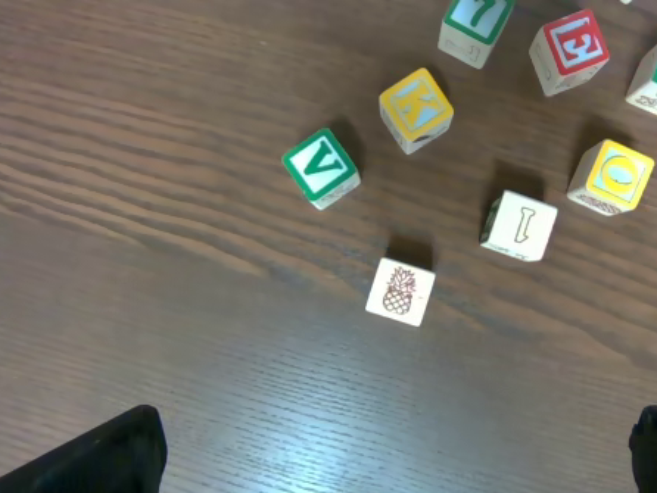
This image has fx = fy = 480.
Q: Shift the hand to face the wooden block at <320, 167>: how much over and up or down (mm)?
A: left 39 millimetres and up 7 millimetres
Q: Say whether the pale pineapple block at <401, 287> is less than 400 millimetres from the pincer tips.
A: yes
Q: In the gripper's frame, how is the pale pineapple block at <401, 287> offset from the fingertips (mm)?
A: right 4 millimetres, down 49 millimetres and forward 151 millimetres
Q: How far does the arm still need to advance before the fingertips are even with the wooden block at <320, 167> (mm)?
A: 180 millimetres
